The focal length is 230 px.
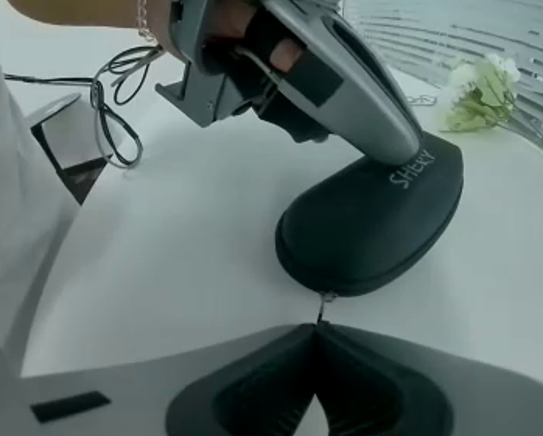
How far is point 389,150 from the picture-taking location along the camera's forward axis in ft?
0.367

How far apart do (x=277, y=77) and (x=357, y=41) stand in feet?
0.223

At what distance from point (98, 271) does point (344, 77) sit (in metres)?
0.268

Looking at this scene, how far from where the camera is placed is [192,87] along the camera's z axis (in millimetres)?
146

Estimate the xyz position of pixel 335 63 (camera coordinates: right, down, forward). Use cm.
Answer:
(2.7, -7.0, 9.1)

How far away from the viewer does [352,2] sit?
0.649 m

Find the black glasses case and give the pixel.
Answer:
(363,223)

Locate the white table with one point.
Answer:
(185, 253)

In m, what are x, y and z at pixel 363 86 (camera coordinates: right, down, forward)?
(0.041, -0.061, 0.094)

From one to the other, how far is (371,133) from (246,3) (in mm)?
92

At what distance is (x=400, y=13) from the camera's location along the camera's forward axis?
1.505ft

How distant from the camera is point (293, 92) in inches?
4.18

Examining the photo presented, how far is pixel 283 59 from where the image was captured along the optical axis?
10.0 cm

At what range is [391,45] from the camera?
0.546 metres

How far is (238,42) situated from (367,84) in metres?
0.074

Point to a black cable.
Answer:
[100,100]

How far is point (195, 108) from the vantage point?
15.5 centimetres
